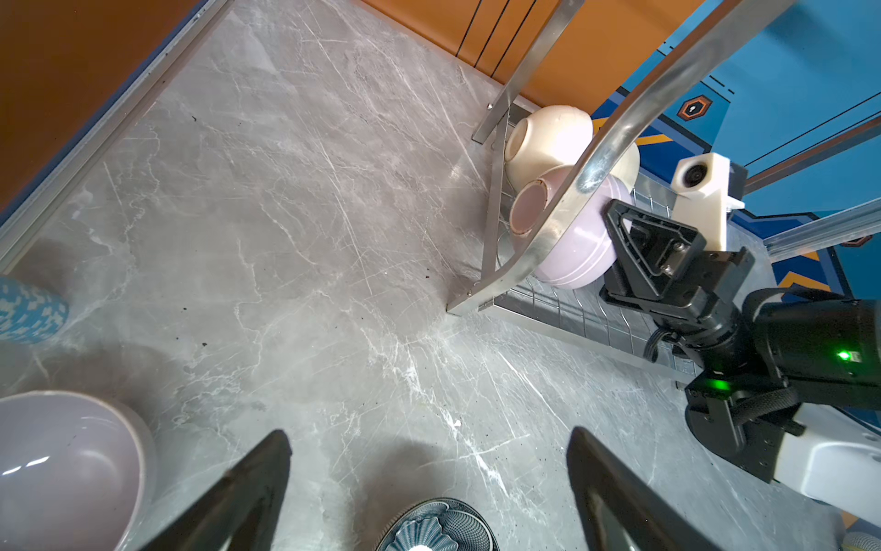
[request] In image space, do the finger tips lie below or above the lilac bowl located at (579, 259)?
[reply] Below
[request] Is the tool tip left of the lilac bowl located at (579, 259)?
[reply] Yes
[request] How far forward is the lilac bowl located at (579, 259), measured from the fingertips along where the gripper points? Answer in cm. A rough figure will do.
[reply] 18 cm
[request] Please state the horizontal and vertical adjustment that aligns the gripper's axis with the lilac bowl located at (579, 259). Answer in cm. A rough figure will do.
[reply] 13 cm to the right; 2 cm down
